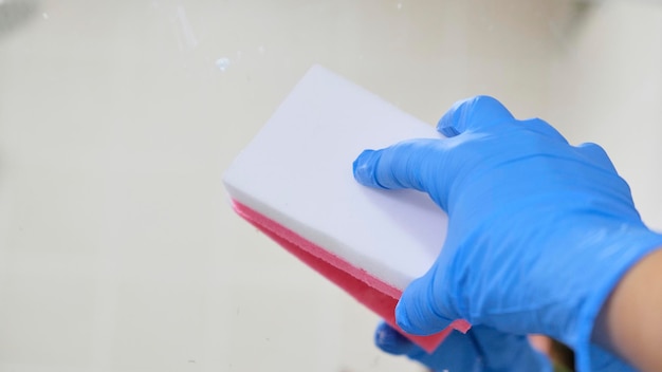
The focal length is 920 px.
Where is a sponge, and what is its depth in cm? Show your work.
Pixel: (331, 197)
Endpoints: (282, 104), (437, 345)
Span in the image = √((437 - 282)² + (345 - 104)²) = 287 px
True span ≈ 11.0 cm
Distance = focal length · true span / span in the image = 920 · 11.0 / 287 = 35.3 cm
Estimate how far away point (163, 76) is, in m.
0.462
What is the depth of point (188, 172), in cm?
44.7
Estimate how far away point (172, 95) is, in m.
0.459
